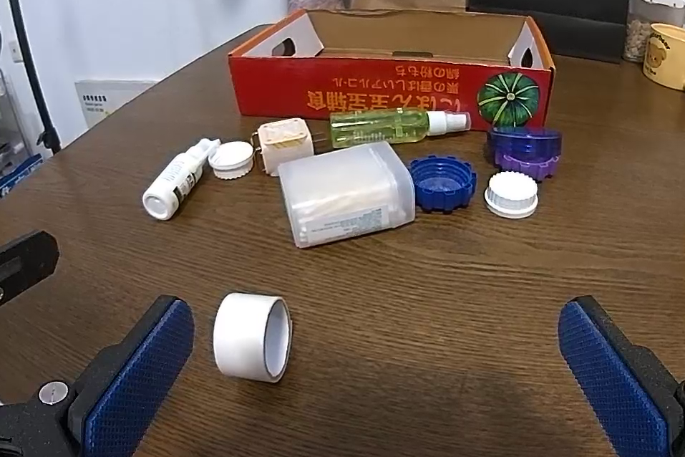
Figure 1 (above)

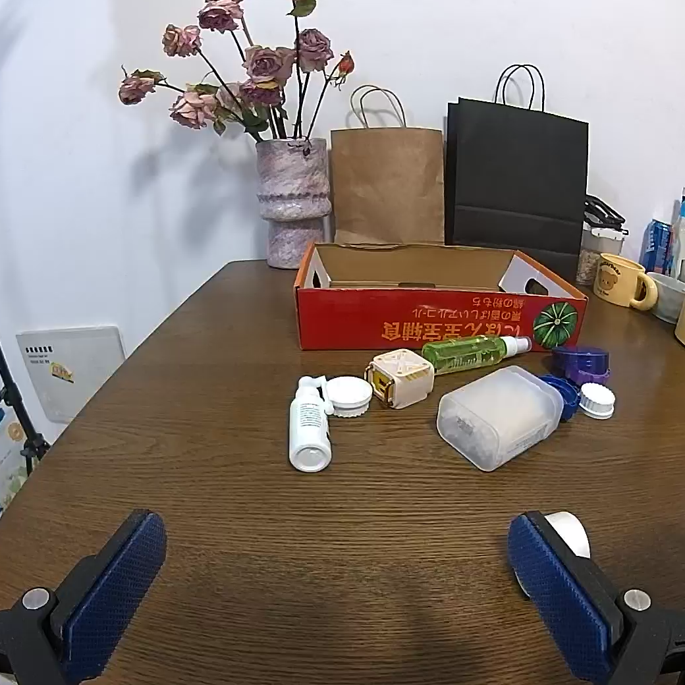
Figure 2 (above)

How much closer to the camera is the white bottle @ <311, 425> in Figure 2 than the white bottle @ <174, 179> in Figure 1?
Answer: 4.4 centimetres
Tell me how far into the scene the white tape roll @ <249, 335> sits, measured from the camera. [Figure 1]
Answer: ~18.4 centimetres
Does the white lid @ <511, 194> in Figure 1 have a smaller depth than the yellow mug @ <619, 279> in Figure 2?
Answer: yes
